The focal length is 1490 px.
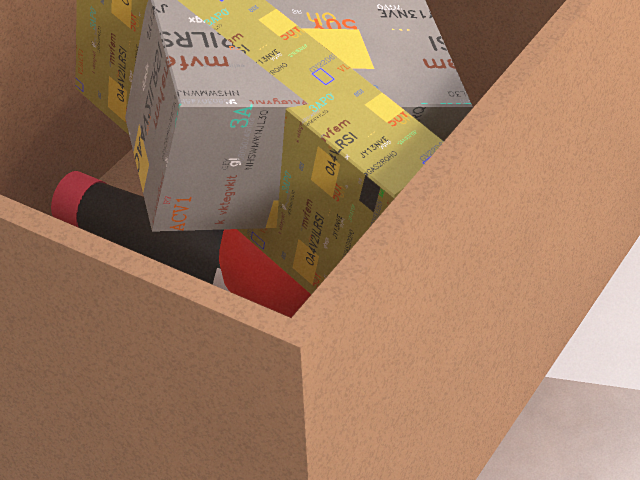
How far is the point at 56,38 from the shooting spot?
793 mm

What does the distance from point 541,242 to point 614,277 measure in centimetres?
15.3

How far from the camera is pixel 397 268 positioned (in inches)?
20.59

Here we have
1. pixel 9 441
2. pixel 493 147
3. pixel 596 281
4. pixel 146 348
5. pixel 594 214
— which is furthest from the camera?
pixel 596 281

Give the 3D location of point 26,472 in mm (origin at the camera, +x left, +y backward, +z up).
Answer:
(125, -638, -99)

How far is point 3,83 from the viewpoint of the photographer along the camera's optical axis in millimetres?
767

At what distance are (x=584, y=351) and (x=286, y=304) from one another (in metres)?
0.183

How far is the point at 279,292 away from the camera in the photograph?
66.3 centimetres

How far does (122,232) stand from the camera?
78.4cm

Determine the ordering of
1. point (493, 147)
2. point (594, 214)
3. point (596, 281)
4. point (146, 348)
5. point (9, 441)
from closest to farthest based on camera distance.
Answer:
point (146, 348) < point (493, 147) < point (9, 441) < point (594, 214) < point (596, 281)

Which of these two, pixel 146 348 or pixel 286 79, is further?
pixel 286 79

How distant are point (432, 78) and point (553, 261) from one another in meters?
0.133

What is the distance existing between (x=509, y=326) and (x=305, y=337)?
0.212m

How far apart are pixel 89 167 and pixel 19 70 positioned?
10.1 centimetres

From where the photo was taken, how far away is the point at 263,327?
0.480m

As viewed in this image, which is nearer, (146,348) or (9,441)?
(146,348)

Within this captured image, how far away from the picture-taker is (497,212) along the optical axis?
598mm

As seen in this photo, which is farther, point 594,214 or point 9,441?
point 594,214

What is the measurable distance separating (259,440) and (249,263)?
156 millimetres

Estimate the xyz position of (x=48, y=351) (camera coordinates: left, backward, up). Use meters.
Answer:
(0.102, -0.563, -0.042)

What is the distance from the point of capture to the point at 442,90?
60.2 centimetres

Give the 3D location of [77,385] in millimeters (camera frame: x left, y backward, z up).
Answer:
(92, -567, -55)

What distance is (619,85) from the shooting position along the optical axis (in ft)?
2.260
